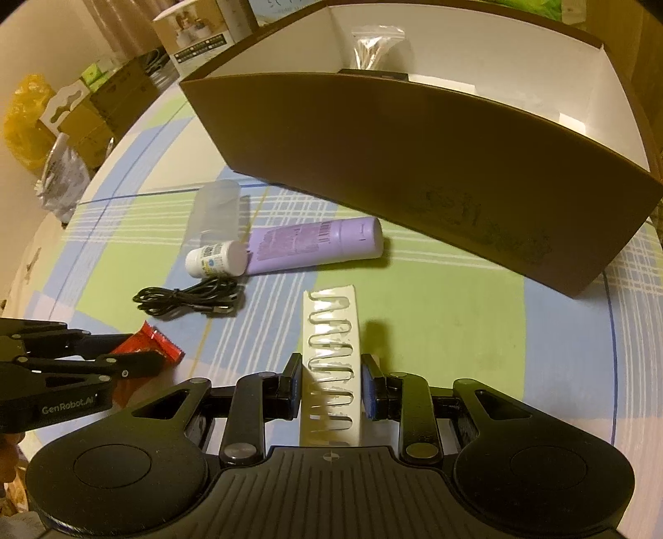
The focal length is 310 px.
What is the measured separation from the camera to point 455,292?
0.194 metres

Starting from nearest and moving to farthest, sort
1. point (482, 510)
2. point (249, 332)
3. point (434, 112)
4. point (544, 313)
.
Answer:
1. point (482, 510)
2. point (434, 112)
3. point (544, 313)
4. point (249, 332)

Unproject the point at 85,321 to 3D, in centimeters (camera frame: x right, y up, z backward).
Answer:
(-27.4, -3.7, -26.8)

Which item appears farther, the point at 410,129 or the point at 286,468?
the point at 410,129

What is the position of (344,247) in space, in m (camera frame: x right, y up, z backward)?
(0.010, 0.027, -0.203)

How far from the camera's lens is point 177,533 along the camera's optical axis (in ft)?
0.106

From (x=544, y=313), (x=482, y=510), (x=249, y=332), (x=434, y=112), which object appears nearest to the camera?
(x=482, y=510)

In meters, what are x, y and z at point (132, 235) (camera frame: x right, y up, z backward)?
(-0.235, 0.062, -0.311)

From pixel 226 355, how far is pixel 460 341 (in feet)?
0.521

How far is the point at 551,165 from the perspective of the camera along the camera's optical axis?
0.106 metres

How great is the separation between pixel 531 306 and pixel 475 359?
5.4 centimetres

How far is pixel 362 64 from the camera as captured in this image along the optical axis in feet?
0.989

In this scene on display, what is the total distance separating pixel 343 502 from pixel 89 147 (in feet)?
4.595

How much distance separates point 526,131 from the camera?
0.101 meters

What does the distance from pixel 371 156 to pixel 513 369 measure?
0.157 m

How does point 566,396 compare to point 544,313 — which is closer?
point 566,396

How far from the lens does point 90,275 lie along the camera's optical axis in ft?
0.991

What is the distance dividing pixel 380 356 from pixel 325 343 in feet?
0.213

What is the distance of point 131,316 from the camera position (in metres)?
0.252

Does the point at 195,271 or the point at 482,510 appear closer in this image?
the point at 482,510

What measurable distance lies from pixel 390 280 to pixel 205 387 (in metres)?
0.151

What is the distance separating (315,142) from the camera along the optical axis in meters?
0.195

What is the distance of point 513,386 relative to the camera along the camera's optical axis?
156mm
